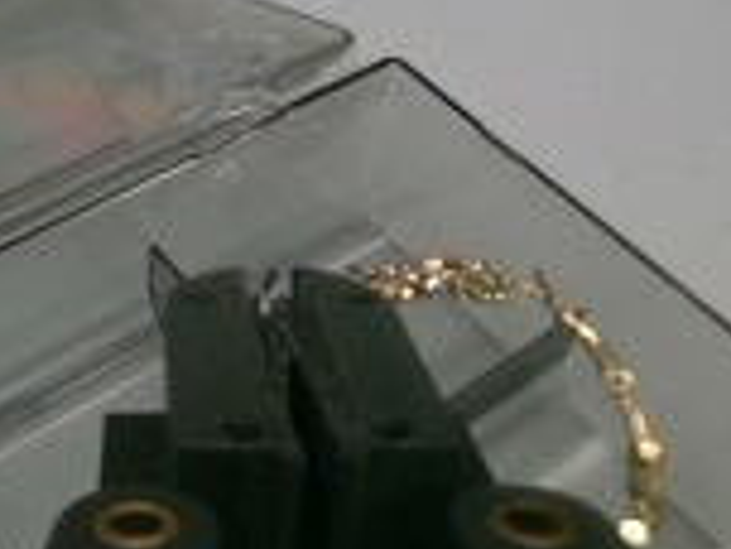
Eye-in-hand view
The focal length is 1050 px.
Q1. What's the range from the camera to pixel (315, 55), in m?
A1. 0.22 m.

Q2. Check whether the distance from the camera to pixel (199, 161) exceeds 0.14 m.
A2. Yes.

Q3. is pixel (565, 7) more distant from the lens than pixel (165, 195)
A3. Yes.

Q4. Depth reading at pixel (675, 50), in m?
A4. 0.31 m.

Q5. Check whether the distance from the camera to pixel (247, 65) is below 0.1 m.
A5. No.

Q6. what depth is pixel (252, 243) at
Give it in m.
A6. 0.23 m.

Q7. How far from pixel (565, 7) is pixel (315, 55), in m?
A7. 0.13 m.

Q8. How far is pixel (252, 243) located from pixel (675, 50), in m?
A8. 0.15 m.

